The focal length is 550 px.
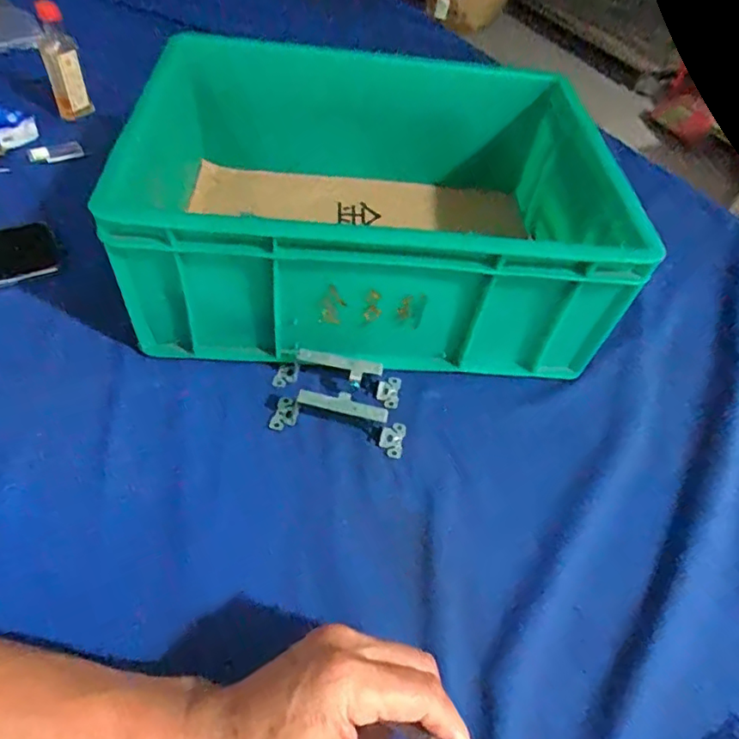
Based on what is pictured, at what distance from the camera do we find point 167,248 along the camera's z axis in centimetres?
36.2

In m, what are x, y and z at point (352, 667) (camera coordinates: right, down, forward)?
(-0.008, 0.136, 0.252)

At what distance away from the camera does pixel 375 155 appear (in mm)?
627

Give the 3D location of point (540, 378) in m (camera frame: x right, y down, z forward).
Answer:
(0.152, 0.008, 0.492)

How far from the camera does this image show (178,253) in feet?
1.206

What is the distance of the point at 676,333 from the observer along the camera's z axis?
544 mm

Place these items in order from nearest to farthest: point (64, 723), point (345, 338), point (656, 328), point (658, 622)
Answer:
point (64, 723) → point (658, 622) → point (345, 338) → point (656, 328)

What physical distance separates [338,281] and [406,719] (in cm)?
27.6

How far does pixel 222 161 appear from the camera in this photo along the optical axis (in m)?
0.587

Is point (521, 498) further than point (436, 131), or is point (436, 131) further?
point (436, 131)

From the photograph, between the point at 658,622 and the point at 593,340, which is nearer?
the point at 658,622

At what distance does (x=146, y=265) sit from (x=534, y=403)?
328 mm

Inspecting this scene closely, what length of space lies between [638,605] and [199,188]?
1.802ft

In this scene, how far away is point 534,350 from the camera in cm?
47.5

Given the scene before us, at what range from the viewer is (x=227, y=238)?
14.25 inches

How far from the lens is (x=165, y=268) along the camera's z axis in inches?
14.99

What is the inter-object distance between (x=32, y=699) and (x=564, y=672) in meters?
0.292

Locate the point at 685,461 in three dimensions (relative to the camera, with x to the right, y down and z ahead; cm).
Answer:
(25.7, 7.5, 45.0)

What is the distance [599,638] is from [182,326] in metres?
0.369

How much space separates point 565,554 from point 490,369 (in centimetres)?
16.7

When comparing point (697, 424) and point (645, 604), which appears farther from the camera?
point (697, 424)

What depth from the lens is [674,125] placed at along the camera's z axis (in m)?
2.390

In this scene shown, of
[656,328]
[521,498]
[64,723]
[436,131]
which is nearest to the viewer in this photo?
[64,723]
